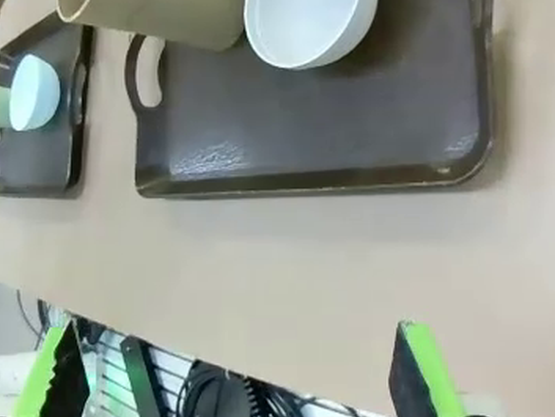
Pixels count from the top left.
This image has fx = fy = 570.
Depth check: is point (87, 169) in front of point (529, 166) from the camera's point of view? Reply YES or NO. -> NO.
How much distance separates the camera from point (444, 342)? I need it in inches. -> 14.6in.
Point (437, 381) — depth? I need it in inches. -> 4.6in.
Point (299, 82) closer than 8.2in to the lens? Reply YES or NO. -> NO.
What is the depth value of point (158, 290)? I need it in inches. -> 23.8in.
